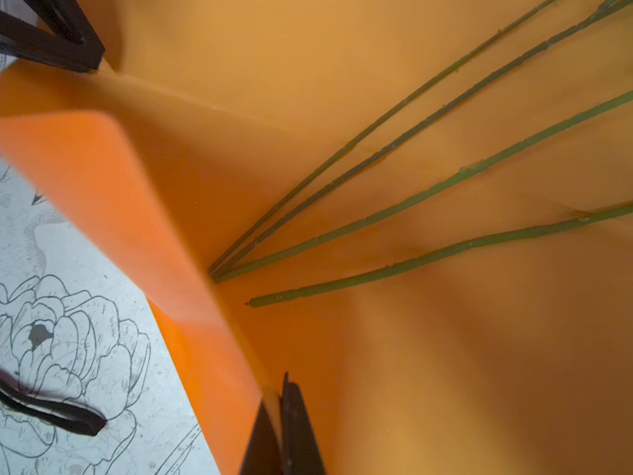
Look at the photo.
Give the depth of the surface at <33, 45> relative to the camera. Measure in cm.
14.4 cm
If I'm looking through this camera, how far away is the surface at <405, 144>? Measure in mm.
215 mm
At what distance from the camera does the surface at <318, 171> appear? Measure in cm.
20.8 cm
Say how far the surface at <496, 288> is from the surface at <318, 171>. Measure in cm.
13.0 cm
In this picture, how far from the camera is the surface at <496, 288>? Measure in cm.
21.6 cm
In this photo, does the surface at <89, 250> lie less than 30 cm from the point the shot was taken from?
yes
